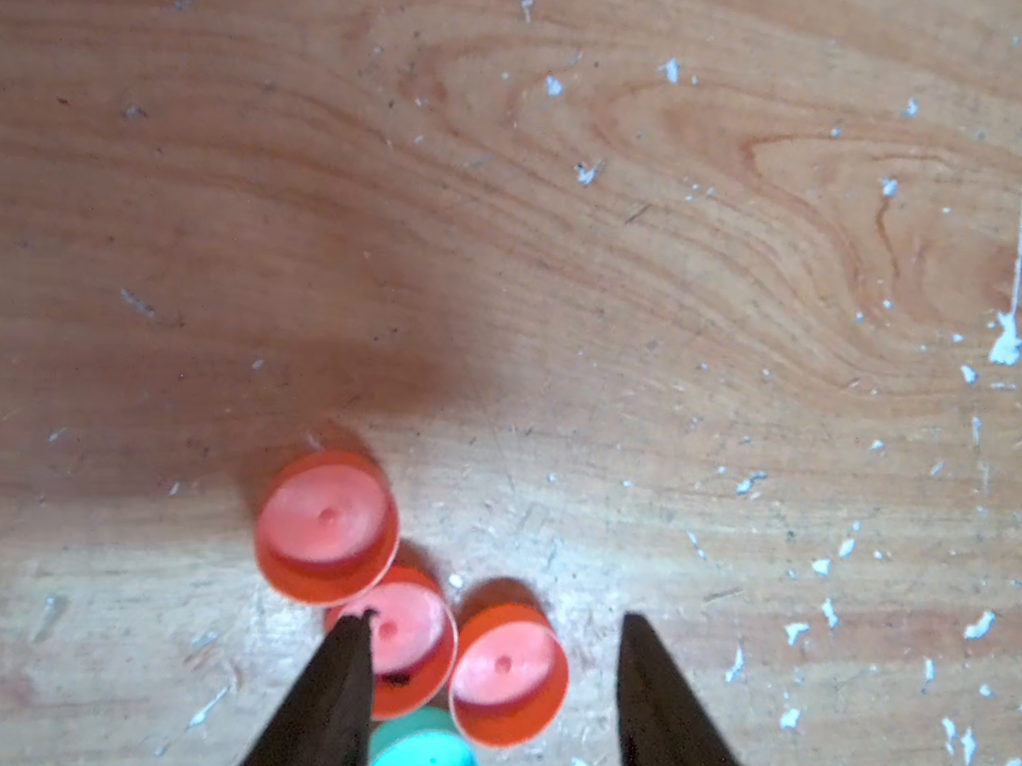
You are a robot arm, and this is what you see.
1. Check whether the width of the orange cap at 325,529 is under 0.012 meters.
no
